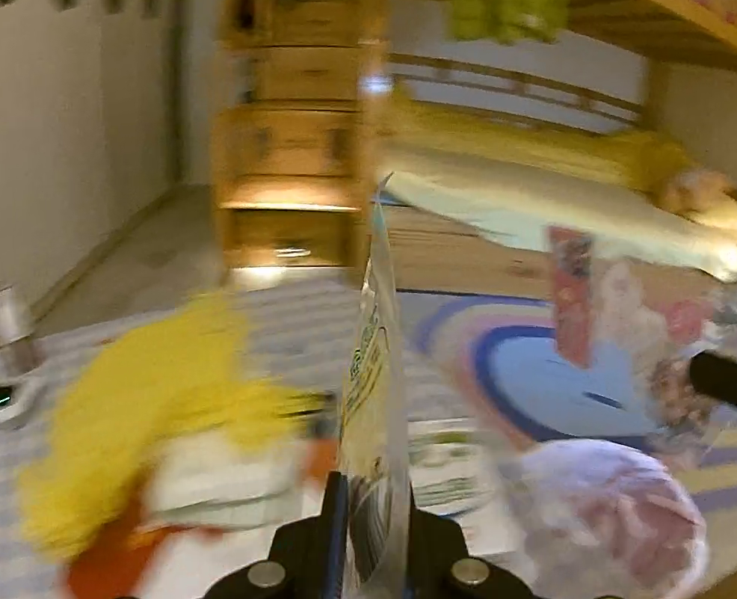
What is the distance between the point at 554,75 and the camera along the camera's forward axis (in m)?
2.461

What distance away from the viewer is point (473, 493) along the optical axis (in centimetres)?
24.0

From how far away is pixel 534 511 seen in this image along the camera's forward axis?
0.272 metres

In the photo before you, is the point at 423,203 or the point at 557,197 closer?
the point at 423,203

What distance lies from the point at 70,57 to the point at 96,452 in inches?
65.95

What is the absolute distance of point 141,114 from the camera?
1.902 metres

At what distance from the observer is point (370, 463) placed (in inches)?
3.91

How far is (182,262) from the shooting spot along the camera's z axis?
165.6 centimetres

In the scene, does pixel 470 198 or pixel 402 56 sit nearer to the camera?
pixel 470 198

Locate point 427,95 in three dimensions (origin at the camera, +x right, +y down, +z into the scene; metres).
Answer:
(0.337, -1.208, 2.507)

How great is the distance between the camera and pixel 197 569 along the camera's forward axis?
0.656ft

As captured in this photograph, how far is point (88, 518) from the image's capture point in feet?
0.592

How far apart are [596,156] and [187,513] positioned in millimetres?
2652

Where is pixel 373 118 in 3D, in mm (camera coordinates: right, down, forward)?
(14, -525, 1261)

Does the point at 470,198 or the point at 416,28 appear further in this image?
the point at 416,28

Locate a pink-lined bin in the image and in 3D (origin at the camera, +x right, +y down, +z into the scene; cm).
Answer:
(606, 514), at (34.5, 29.4, 54.2)

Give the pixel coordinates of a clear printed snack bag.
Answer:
(378, 380)

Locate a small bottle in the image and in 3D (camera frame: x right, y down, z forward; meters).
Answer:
(8,320), at (-0.339, 0.004, 0.339)

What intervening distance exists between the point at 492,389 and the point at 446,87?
205.0cm

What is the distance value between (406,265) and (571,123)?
1915 mm
